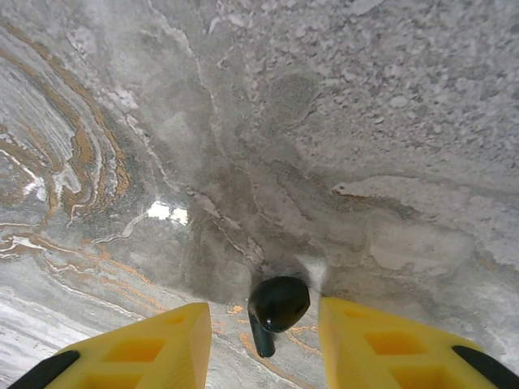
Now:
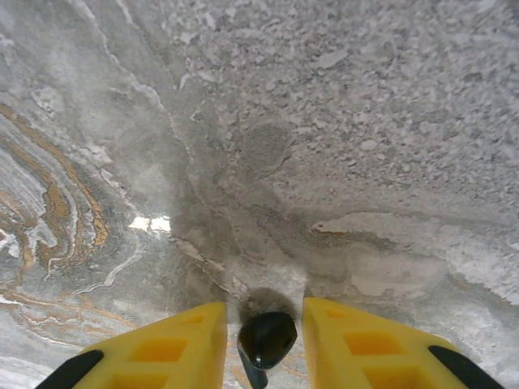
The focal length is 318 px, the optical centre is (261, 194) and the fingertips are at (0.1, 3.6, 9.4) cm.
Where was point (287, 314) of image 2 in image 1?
[301, 281]
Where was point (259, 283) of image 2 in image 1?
[274, 245]
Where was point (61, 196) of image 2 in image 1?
[87, 141]
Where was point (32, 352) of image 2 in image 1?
[52, 299]
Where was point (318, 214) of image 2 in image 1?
[340, 175]
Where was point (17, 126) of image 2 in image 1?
[52, 66]
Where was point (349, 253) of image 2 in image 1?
[369, 219]
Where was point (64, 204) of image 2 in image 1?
[90, 149]
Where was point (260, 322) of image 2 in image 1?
[272, 286]
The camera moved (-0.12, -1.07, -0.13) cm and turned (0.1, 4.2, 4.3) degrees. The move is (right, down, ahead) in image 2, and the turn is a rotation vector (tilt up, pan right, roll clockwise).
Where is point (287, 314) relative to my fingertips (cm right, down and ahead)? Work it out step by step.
Match in image 1: (301, 281)
Lens distortion: small
Corrected for the turn = (301, 281) rotated by (-0.1, -4.2, -4.3) degrees = (284, 279)
Shift in y = 279 - 314 = -35 px
Pixels from centre = 279 - 194 = 85 px
Depth = (focal length * move down - pixels from centre * move ahead) / shift = (318 * (-1.07) - 85 * (-0.13)) / (-35) = (-340.26 - (-11.05)) / (-35) = -329.21 / (-35) = 9.4 cm
Right of the camera = (x - centre x) * depth / focal length = (287 - 261) * 9.4 / 318 = 0.8 cm
Down from the camera = (y - centre y) * depth / focal length = (314 - 194) * 9.4 / 318 = 3.5 cm
From the fingertips = (right, down, depth) - fingertips = (0.8, 3.5, 9.4) - (0.1, 3.6, 9.4) = (0.7, -0.1, 0.0) cm
Between the fingers? yes
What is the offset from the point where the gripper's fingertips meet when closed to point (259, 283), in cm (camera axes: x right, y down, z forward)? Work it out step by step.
Match in image 1: (274, 245)
Lens distortion: small
Corrected for the turn = (274, 245) rotated by (-0.1, -4.2, -4.3) degrees = (255, 245)
Shift in y = 245 - 283 = -38 px
Pixels from centre = 245 - 194 = 51 px
Depth = (focal length * move down - pixels from centre * move ahead) / shift = (318 * (-1.07) - 51 * (-0.13)) / (-38) = (-340.26 - (-6.63)) / (-38) = -333.63 / (-38) = 8.8 cm
Right of the camera = (x - centre x) * depth / focal length = (259 - 261) * 8.8 / 318 = -0.1 cm
Down from the camera = (y - centre y) * depth / focal length = (283 - 194) * 8.8 / 318 = 2.5 cm
From the fingertips = (right, down, depth) - fingertips = (-0.1, 2.5, 8.8) - (0.1, 3.6, 9.4) = (-0.2, -1.1, -0.6) cm
Between the fingers? maybe
